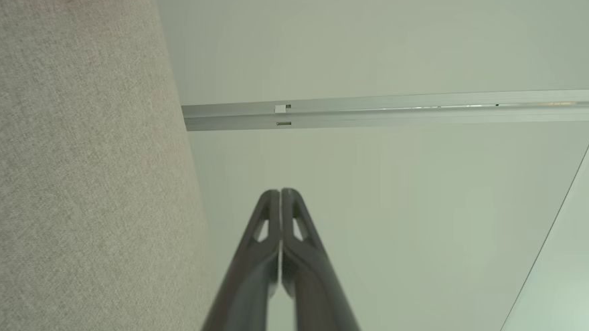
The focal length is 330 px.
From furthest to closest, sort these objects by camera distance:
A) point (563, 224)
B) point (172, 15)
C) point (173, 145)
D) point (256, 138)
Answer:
point (563, 224) → point (256, 138) → point (172, 15) → point (173, 145)

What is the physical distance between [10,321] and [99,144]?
4.85 inches

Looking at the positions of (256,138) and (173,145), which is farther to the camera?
(256,138)

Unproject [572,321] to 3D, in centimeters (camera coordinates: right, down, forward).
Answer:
(102.3, 57.3, 119.7)

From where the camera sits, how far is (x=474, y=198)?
913 mm

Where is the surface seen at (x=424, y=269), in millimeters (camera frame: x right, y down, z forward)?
(413, 329, 1050)

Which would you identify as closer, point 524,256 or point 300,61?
point 300,61

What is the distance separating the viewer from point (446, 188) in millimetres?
893

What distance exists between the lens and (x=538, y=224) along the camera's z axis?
0.966 meters

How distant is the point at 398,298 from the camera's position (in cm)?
112.4

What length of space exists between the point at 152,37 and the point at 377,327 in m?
1.228

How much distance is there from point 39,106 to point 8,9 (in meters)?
0.050

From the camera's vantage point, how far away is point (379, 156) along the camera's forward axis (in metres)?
0.840

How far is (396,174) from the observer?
34.20 inches

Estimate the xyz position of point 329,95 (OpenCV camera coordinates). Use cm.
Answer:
(8.1, -16.0, 75.3)

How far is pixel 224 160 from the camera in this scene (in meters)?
0.843

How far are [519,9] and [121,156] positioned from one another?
0.772m

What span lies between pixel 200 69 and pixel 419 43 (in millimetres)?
465

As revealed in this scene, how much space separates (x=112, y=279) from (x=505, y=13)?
2.637 ft

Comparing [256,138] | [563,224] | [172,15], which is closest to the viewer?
[172,15]

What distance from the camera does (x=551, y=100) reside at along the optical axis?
770 millimetres

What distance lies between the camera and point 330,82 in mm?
738
